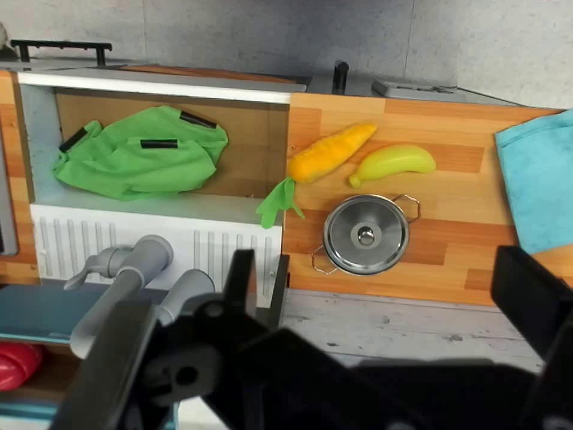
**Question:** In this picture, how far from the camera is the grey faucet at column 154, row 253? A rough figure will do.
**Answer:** 54 centimeters

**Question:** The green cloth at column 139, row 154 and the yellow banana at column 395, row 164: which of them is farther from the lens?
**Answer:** The green cloth

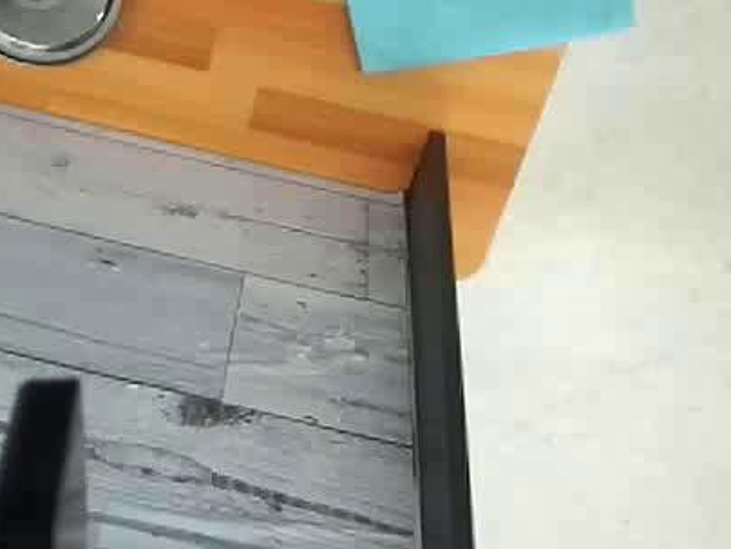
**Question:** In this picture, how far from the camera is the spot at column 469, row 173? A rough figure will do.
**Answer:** 81 centimeters

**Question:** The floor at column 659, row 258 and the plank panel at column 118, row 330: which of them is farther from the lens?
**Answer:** The floor

